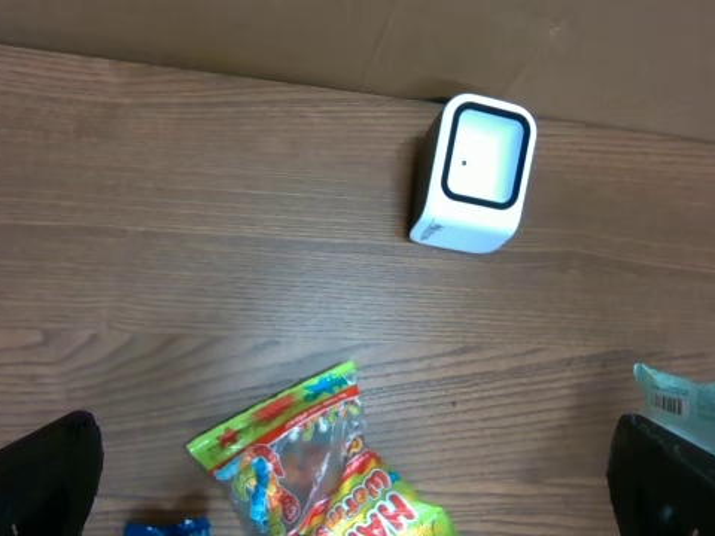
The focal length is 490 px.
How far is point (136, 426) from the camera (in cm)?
37.9
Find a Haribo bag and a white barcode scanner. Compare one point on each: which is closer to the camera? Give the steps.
Haribo bag: at (312, 484), depth ≈ 36.0 cm
White barcode scanner: at (481, 134), depth ≈ 41.5 cm
Compare the depths: 36.0 < 41.5
Answer: Haribo bag
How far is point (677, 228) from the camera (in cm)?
53.9
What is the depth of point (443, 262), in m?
0.468
